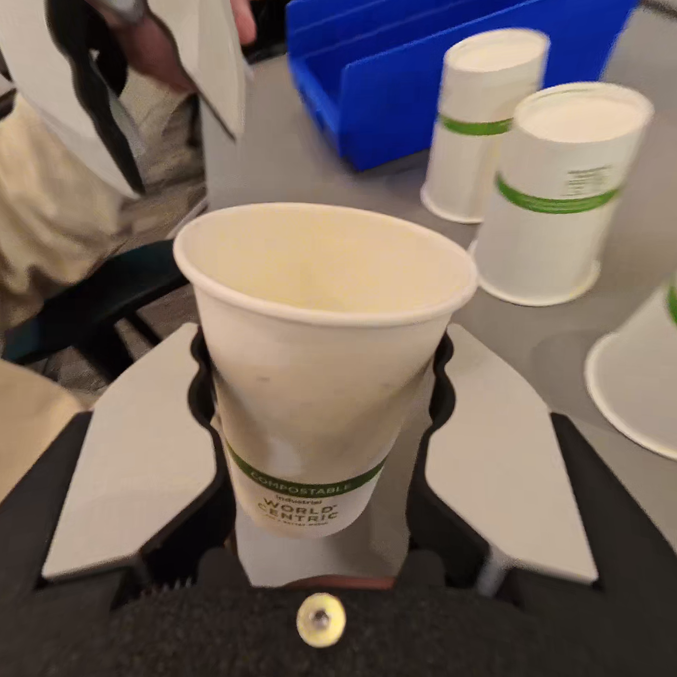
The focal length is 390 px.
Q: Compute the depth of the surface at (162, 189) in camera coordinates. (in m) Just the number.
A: 1.945
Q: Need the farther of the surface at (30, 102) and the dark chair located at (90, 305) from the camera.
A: dark chair located at (90, 305)
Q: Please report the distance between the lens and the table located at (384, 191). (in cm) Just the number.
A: 38.6
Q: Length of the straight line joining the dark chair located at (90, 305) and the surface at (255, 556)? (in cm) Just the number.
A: 33.4
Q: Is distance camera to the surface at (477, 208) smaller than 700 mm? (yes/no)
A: yes
